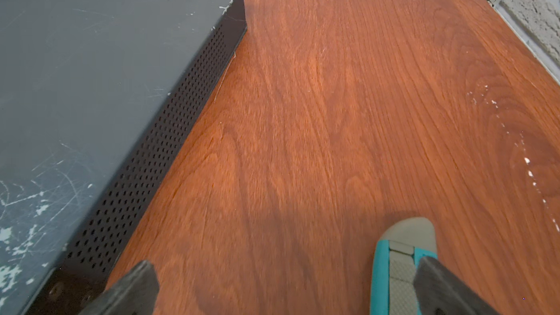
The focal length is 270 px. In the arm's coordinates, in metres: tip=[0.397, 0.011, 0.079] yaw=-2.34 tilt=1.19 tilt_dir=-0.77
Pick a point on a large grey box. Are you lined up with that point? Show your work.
Large grey box: at (73, 62)
Going straight down, the gripper lands at: (295, 313)
Error right in the picture ~ -0.164 m
Error up in the picture ~ 0.138 m
Picture right, in the arm's axes = (cos(yaw), sin(yaw)) = (cos(-2.34), sin(-2.34)) = (-0.696, -0.718)
Picture up, in the arm's axes = (-sin(yaw), cos(yaw)) = (0.718, -0.696)
Move = error right * picture right + error up * picture up = -0.164 * (-0.696, -0.718) + 0.138 * (0.718, -0.696) = (0.213, 0.022) m
Target = tip + move = (0.397, 0.011) + (0.213, 0.022) = (0.610, 0.033) m
Length of the move = sqrt(0.213**2 + 0.022**2) = 0.214 m
Lined up (within 0.02 m)? 0.214 >= 0.02, so no
